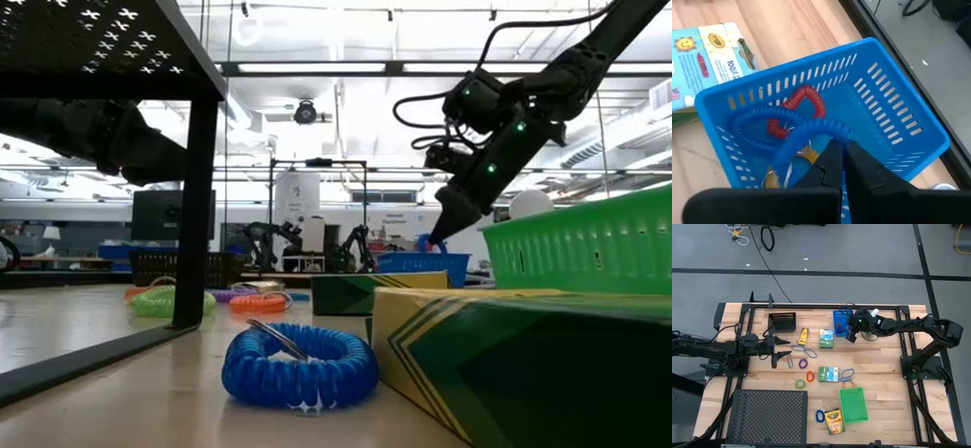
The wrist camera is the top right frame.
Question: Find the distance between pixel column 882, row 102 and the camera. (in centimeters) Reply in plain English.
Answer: The distance from the camera to pixel column 882, row 102 is 19.5 centimetres.

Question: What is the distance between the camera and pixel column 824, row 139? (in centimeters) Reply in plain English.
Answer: The picture puts pixel column 824, row 139 at a depth of 19.1 centimetres.

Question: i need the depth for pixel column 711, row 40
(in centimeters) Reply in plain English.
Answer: Pixel column 711, row 40 is at a depth of 17.2 centimetres.

